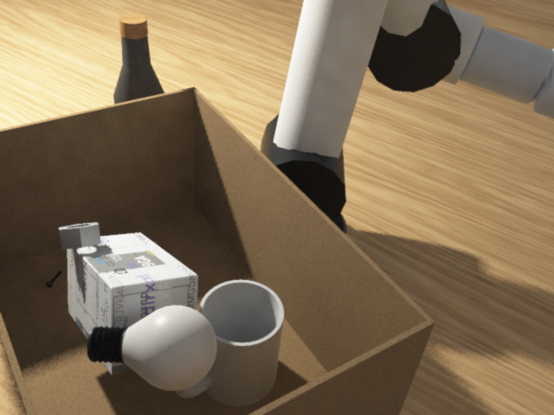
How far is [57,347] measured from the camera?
1.852 ft

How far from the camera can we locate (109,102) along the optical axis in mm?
934

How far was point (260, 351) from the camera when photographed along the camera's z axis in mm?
485

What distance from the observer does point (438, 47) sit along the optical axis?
58.2cm

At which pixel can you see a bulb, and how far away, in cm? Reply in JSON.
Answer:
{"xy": [160, 347], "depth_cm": 38.3}

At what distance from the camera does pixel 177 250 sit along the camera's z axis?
680mm

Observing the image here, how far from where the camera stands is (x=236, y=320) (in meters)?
0.56

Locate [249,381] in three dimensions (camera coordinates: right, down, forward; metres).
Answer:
(-0.024, 0.153, 0.508)

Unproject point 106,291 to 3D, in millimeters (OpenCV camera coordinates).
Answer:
(-127, 63, 430)

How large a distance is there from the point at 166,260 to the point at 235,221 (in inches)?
6.84

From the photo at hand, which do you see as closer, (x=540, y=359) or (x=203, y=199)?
(x=540, y=359)

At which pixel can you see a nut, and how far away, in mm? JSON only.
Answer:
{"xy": [80, 235], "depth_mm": 481}

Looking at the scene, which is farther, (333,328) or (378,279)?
(333,328)

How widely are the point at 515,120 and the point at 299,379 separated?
2.167 feet

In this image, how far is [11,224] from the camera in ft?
2.02

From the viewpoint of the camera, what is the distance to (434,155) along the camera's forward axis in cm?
88.6

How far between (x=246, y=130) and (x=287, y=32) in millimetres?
400

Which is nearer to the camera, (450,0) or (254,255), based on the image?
(254,255)

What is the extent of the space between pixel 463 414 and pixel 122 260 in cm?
34.6
